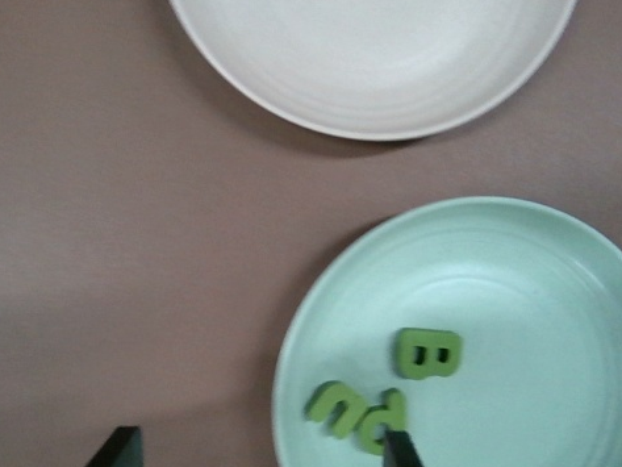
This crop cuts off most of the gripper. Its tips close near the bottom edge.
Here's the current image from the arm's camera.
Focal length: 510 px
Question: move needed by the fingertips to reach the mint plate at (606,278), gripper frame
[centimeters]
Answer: right: 16.3, up: 5.1 and forward: 8.8

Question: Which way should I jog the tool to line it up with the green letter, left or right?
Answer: right

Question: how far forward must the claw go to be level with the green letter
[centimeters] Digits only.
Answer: 8.6

